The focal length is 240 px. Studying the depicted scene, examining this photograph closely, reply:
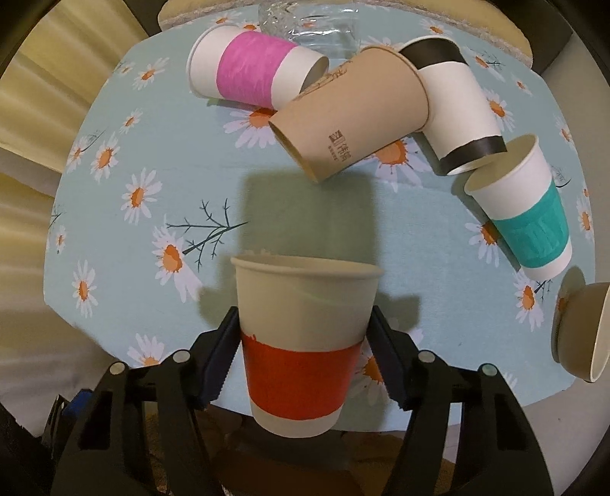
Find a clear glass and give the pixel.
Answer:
(309,23)

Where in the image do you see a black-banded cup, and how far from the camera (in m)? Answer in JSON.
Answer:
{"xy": [454, 106], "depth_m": 0.100}

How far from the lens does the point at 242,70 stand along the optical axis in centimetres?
11.7

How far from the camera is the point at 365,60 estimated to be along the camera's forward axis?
9.8 cm

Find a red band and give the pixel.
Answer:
(301, 384)

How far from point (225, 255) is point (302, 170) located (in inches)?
3.19

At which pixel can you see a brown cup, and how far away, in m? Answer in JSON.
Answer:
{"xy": [351, 111], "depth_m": 0.105}

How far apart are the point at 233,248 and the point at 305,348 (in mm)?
98

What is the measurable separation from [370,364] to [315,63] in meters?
0.203

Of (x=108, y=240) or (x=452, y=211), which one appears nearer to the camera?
(x=452, y=211)

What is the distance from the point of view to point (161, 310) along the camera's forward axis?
160mm

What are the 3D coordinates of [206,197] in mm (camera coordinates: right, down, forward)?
(-74, -43, 165)

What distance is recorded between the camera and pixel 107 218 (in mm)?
176

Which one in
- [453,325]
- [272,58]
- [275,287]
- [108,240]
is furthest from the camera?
[108,240]

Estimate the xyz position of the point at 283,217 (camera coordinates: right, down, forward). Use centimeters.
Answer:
(-1.3, -2.4, 15.7)

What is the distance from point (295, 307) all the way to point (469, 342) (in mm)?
148

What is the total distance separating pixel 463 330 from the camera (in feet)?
0.447

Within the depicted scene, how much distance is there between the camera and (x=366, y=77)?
0.098 metres

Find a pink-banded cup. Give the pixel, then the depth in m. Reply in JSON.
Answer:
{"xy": [251, 72], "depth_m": 0.118}

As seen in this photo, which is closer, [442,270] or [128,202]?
[442,270]

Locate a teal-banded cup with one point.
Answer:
(526, 214)

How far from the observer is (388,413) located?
13.6cm

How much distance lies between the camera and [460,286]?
0.140 meters
